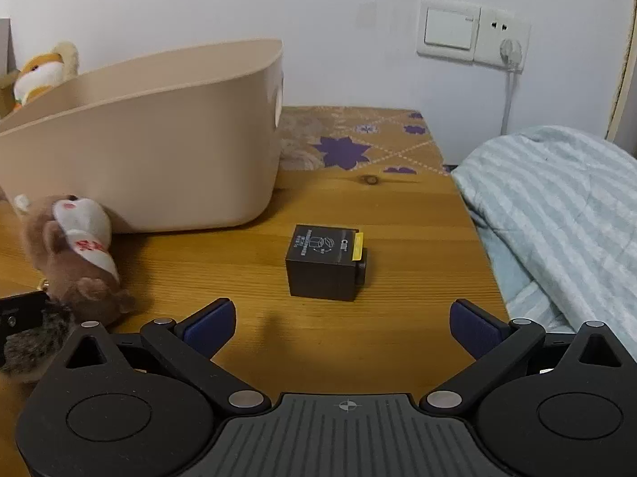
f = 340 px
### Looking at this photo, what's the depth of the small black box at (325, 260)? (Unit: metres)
0.186

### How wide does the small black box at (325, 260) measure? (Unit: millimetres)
45

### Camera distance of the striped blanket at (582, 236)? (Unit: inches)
9.8

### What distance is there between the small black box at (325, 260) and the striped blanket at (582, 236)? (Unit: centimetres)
23.3

